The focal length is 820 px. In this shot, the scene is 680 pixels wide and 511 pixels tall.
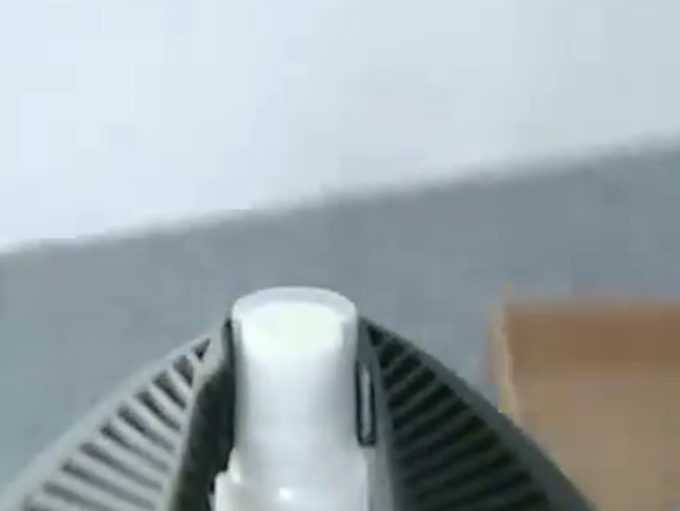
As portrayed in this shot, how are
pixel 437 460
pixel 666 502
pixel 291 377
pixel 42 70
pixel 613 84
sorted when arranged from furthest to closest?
pixel 613 84
pixel 42 70
pixel 666 502
pixel 291 377
pixel 437 460

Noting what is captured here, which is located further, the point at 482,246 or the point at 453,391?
the point at 482,246

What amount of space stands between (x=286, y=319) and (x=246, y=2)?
0.454m

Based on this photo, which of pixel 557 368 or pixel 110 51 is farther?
pixel 110 51

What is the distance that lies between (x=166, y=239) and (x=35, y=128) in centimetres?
11.9

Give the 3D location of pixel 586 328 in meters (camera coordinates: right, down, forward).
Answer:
(0.146, 0.043, 0.489)

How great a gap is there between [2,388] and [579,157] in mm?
428

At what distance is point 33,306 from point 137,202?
0.367ft

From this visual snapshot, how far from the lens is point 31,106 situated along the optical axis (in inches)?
21.84

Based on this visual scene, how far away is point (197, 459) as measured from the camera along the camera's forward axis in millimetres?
100

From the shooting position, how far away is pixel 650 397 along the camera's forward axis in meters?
0.463

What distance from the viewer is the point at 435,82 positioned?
61.0cm

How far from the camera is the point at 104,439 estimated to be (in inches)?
3.88

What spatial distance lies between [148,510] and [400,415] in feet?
0.109

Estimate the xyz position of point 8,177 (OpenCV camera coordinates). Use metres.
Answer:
(-0.237, -0.056, 0.584)

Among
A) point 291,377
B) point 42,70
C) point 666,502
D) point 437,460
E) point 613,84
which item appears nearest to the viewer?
point 437,460

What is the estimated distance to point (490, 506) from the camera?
0.090 meters

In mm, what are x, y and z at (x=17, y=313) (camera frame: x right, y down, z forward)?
(-205, 37, 523)

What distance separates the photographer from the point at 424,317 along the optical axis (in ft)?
1.668

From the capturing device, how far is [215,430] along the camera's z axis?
0.370ft

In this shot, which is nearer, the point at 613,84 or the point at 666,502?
the point at 666,502

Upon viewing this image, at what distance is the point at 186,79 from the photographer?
56.7cm

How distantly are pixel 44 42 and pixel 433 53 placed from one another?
10.59 inches
